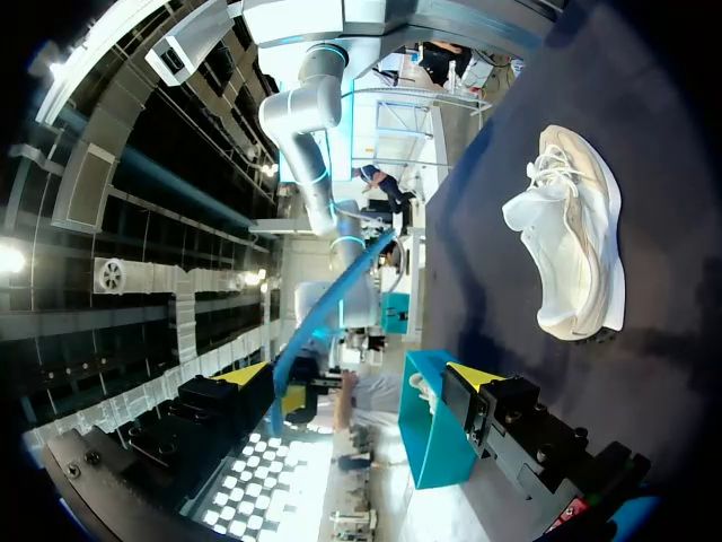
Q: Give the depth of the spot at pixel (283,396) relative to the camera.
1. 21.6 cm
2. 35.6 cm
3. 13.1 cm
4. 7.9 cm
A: 1
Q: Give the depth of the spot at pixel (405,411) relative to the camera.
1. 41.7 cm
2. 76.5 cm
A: 2
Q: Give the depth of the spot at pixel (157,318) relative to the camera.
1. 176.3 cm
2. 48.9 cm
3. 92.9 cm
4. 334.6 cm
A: 4
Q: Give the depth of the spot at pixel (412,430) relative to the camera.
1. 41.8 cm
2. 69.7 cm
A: 2
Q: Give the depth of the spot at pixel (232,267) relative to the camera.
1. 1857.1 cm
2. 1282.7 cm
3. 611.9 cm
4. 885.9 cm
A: 3
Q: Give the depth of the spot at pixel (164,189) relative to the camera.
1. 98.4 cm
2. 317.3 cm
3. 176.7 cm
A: 2
